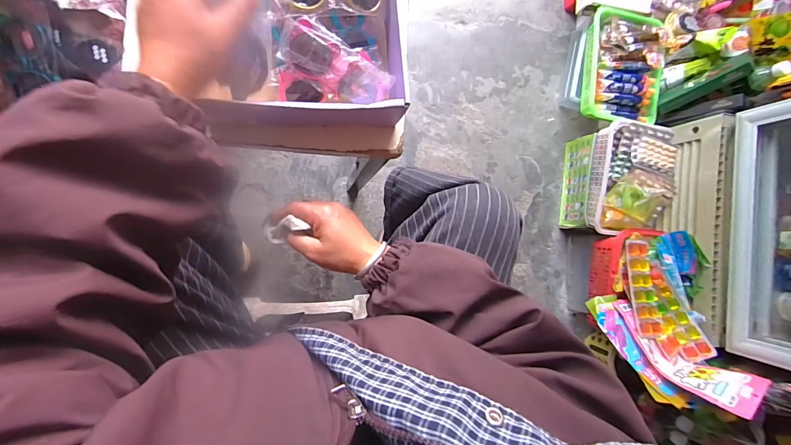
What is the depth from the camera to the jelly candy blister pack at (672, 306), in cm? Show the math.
Opposite edges: (628, 239), (694, 363)
True span across the line of sight ≈ 31.1 cm
Span in pixels = √((694 − 628)² + (363 − 239)²) = 140 px
Focal length ≈ 360 px
Depth = focal length × true span / span in pixels = 360 × 31.1 / 140 = 80.0 cm
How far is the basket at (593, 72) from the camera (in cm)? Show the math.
Opposite edges: (612, 7), (612, 121)
True span across the line of sight ≈ 29.6 cm
Span in pixels = 121 − 7 = 114 px
Depth = focal length × true span / span in pixels = 360 × 29.6 / 114 = 93.5 cm
